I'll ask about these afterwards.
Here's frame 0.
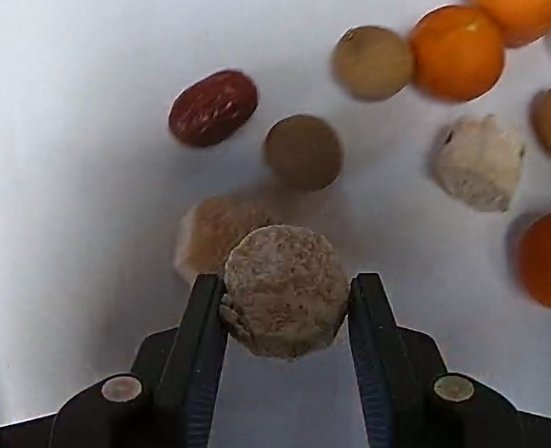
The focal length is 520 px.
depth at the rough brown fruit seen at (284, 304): 0.112 m
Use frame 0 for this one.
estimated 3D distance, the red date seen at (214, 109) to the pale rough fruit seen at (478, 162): 0.078 m
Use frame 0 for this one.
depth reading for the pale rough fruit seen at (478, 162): 0.142 m
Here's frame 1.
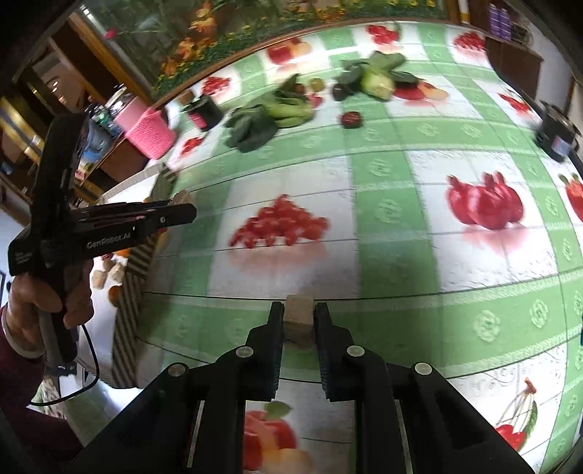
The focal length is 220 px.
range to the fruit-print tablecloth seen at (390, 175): 0.182 m
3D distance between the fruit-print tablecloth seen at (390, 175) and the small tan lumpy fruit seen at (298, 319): 0.152 m
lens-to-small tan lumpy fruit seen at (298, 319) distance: 0.106 m
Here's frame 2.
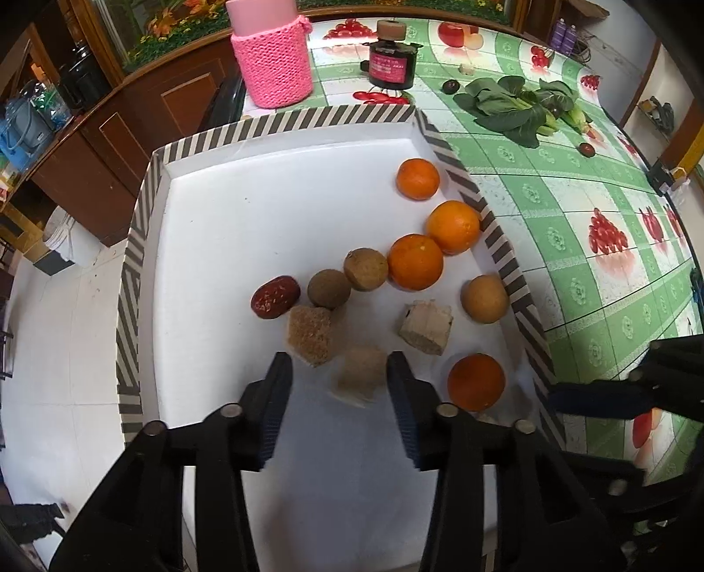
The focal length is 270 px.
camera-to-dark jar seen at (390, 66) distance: 0.227 m
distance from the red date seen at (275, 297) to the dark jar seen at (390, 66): 0.286 m
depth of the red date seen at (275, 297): 0.140 m
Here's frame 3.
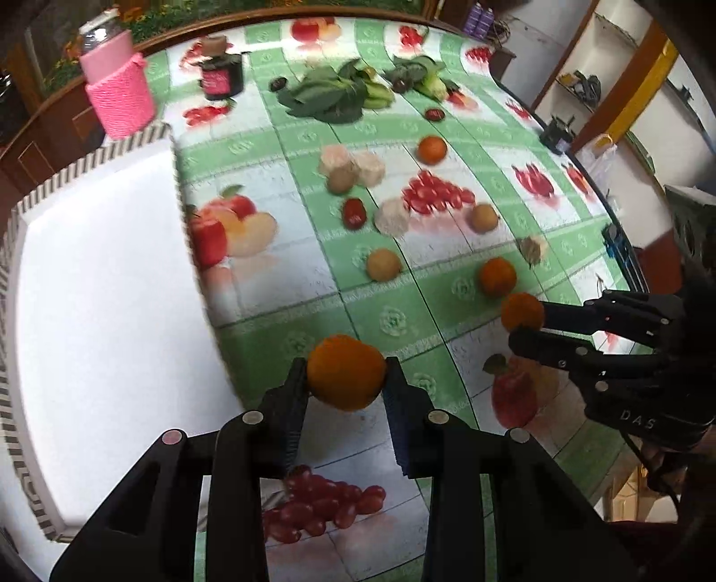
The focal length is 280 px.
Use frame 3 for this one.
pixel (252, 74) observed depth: 0.302 m
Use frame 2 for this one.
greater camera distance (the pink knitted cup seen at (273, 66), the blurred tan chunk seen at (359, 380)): the pink knitted cup
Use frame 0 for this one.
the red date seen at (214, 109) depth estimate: 0.148 m
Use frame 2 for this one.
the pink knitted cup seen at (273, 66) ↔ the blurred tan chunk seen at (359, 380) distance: 0.286 m
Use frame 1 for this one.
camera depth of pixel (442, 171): 0.166 m
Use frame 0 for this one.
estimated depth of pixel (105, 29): 0.167 m
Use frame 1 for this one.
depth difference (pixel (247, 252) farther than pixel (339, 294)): 0.041 m
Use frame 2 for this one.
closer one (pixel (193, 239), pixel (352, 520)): pixel (352, 520)
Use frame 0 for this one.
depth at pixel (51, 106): 0.160 m
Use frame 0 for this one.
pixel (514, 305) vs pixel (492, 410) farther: pixel (514, 305)
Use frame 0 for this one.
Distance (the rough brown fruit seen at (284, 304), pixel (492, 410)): 0.051 m
